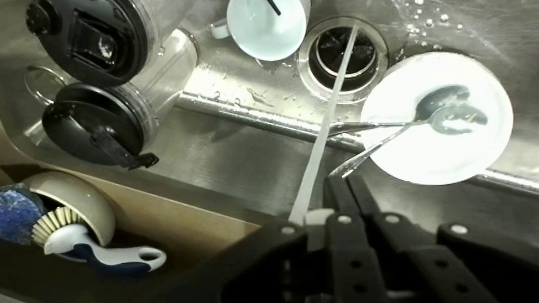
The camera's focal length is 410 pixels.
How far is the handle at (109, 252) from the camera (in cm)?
47.5
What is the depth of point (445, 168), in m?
0.524
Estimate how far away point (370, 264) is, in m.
0.097
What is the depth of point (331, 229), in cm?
12.3
